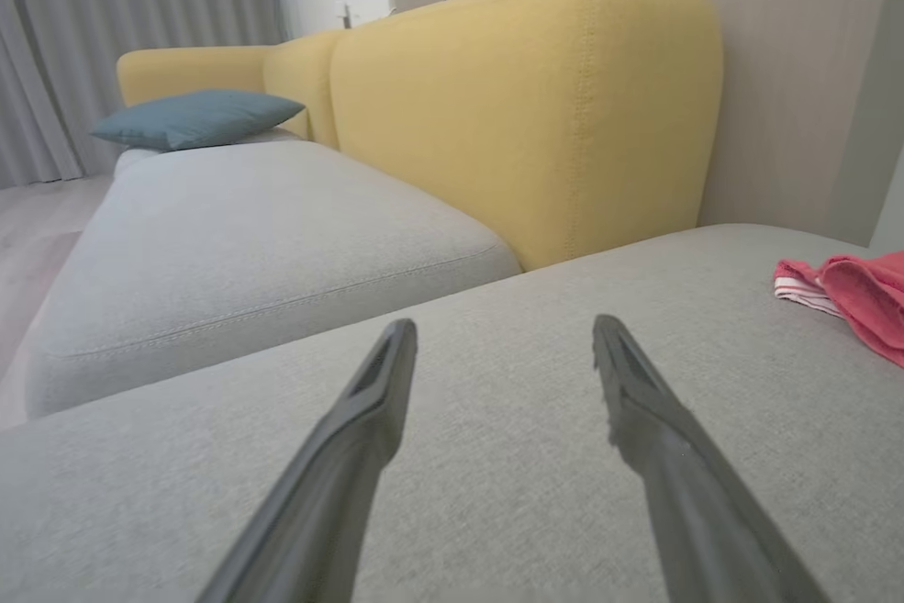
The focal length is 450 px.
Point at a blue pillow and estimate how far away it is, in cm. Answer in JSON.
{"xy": [210, 117], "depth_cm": 132.5}
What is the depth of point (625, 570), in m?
0.168
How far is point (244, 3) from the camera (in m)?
2.865
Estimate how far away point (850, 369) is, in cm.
28.0
